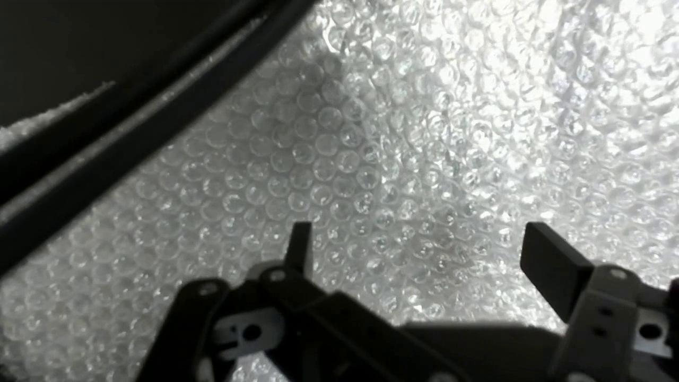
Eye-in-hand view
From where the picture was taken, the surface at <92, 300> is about 19.9cm away.
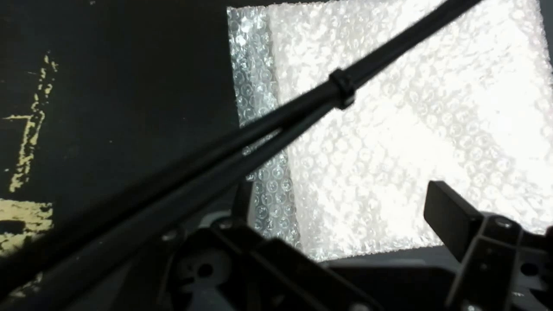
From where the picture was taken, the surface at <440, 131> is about 26.3cm away.
